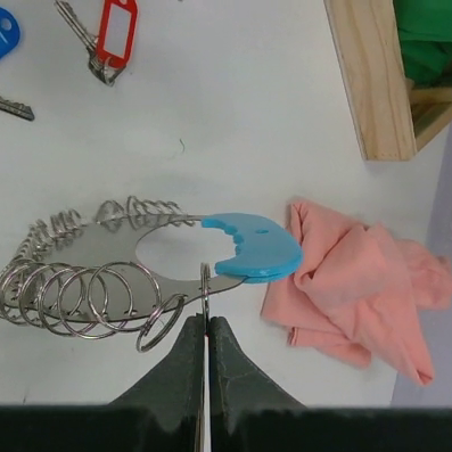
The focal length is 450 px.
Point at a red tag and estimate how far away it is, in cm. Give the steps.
Pixel: (118, 17)
Edges: (99, 30), (133, 35)
Size in the image = sqrt((133 - 99)^2 + (35 - 30)^2) = 34 px
True size: about 2.2 cm
Depth = focal length * true size / size in the image = 450 * 2.2 / 34 = 29.1 cm
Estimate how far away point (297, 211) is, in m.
0.395
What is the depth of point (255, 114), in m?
0.362
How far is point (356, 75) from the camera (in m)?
0.404
